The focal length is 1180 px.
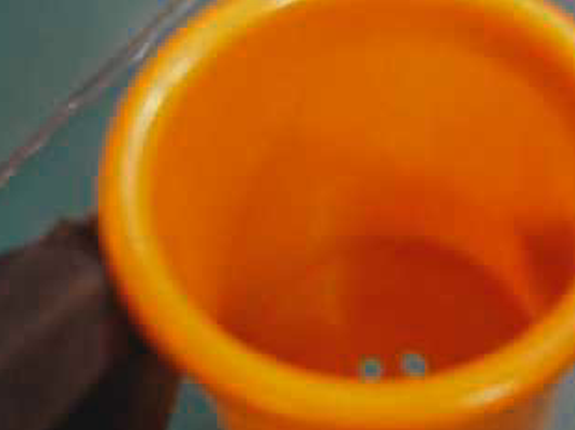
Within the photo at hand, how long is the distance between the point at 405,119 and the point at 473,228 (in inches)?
0.77

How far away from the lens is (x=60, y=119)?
24.0 centimetres

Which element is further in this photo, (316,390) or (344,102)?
(344,102)

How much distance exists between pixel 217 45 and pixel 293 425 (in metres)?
0.043

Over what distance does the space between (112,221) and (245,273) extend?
42 mm

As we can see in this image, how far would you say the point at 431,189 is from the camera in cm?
15.4

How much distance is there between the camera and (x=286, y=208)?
15.5 centimetres

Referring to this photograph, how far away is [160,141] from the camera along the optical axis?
0.405ft

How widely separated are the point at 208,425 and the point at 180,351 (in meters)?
0.088

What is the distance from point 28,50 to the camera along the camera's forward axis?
0.252 meters

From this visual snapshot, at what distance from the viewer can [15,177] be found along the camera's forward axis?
0.761 ft

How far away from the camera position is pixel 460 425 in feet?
0.344

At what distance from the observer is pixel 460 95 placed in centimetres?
13.9

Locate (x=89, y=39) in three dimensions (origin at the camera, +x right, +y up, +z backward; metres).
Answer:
(-0.042, 0.037, -0.252)

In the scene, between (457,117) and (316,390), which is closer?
(316,390)

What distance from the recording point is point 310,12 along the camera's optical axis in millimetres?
130

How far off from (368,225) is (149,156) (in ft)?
0.152

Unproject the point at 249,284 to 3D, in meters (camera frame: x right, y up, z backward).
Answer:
(-0.005, -0.009, -0.157)

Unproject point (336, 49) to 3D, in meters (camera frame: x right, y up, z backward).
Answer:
(0.006, 0.019, -0.136)

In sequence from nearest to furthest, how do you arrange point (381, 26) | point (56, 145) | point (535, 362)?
1. point (535, 362)
2. point (381, 26)
3. point (56, 145)

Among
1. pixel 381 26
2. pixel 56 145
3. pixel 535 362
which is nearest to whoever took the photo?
pixel 535 362

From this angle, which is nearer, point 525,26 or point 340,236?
point 525,26

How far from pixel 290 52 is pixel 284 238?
0.031m
